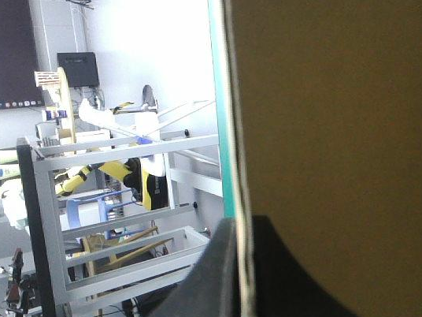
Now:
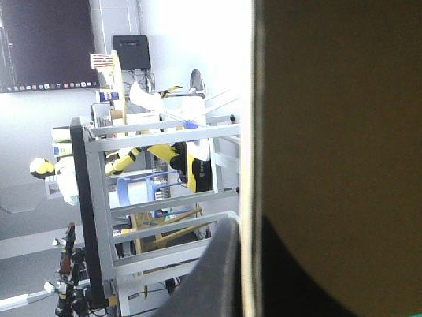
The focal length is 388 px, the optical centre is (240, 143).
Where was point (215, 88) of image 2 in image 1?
[170, 103]
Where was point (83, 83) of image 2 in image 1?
[26, 103]
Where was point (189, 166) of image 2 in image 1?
[143, 183]
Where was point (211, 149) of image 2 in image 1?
[166, 164]
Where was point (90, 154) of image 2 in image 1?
[39, 174]
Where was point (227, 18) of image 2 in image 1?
[178, 34]
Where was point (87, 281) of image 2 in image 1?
[38, 308]
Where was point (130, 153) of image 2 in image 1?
[80, 172]
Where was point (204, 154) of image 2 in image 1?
[159, 169]
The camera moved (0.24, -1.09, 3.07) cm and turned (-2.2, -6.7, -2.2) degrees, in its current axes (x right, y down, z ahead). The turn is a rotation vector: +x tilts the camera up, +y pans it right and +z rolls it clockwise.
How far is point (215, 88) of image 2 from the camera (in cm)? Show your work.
Same point in image 1: (170, 103)
Lens distortion: small
Without the rotation = (170, 103) rotated by (2.2, 6.7, 2.2) degrees = (218, 87)
Shift in x = 218 − 215 = 3 px, too small to triangulate
Depth by eye ≈ 324.0 cm
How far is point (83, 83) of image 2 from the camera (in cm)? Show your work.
Same point in image 1: (26, 103)
Lens distortion: small
Without the rotation = (26, 103) rotated by (2.2, 6.7, 2.2) degrees = (83, 84)
Shift in y = 84 − 83 = 1 px, too small to triangulate
Depth by eye ≈ 517.4 cm
